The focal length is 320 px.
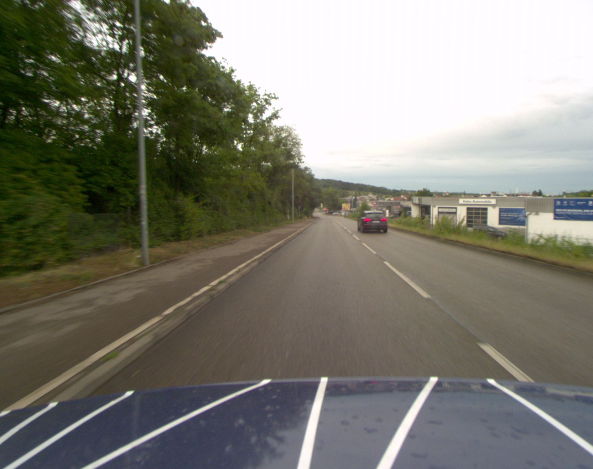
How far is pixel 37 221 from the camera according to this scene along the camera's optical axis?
753 cm

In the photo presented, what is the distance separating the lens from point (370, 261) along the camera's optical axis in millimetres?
10491

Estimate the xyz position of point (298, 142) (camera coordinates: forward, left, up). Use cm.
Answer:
(4878, -52, 1410)

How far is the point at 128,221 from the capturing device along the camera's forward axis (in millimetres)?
11223

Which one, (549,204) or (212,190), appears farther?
(549,204)

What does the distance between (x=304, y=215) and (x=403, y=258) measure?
205 ft

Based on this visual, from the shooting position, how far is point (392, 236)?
66.2ft

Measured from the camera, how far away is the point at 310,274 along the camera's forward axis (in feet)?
28.9

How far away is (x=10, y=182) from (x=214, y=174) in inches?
435

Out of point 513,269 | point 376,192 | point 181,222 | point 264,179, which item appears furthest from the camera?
point 376,192

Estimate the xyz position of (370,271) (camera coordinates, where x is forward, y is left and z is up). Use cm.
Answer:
(882, -208, -99)

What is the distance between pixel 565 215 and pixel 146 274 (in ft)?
114

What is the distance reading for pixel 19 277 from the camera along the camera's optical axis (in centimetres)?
727

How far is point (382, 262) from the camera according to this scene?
407 inches

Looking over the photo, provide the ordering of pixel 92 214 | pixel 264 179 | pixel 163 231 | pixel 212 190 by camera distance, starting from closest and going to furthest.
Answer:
pixel 92 214 < pixel 163 231 < pixel 212 190 < pixel 264 179

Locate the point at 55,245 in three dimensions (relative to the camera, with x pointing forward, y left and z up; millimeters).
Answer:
(8135, 5551, -220)

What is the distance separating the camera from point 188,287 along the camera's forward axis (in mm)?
7293

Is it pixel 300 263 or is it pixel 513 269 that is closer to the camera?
pixel 513 269

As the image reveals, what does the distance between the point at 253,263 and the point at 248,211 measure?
16459 mm

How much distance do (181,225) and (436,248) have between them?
11050 mm

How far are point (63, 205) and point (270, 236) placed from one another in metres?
13.7

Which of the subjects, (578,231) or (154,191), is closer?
(154,191)

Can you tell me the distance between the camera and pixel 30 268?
728cm
